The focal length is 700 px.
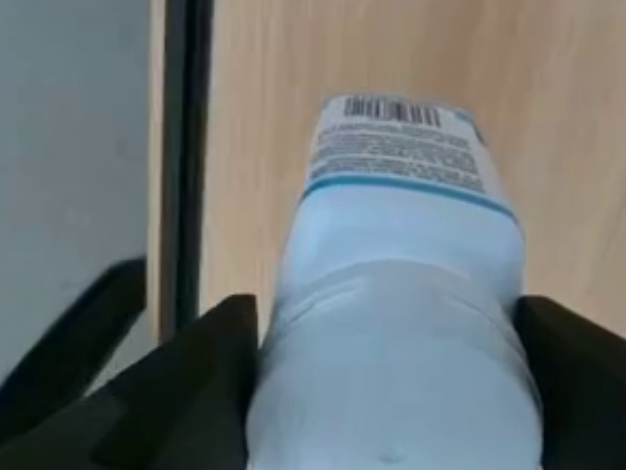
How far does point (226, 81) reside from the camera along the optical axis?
0.178 m

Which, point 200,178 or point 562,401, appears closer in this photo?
point 562,401

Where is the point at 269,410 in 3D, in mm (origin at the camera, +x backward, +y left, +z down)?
(-89, 5, 22)

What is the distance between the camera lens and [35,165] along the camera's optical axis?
1.197m

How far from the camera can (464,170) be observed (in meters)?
0.115

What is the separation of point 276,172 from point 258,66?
0.029 metres

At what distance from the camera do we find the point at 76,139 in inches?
45.95

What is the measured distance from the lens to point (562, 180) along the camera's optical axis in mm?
174

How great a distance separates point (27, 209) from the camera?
124.2cm

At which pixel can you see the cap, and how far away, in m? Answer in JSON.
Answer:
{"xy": [384, 427], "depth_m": 0.088}

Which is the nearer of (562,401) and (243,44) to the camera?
(562,401)

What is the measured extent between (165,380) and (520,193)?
12.6cm

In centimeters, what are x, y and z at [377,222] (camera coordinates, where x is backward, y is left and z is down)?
(-10.3, -1.0, -0.2)

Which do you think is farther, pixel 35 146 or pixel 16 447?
pixel 35 146

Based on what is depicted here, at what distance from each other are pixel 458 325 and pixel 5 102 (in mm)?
1207

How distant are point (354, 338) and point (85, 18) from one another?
1.102 m

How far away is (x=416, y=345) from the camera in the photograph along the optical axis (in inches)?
3.35

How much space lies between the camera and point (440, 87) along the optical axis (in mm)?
170

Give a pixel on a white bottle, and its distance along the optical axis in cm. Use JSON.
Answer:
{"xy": [390, 330], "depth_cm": 8.6}
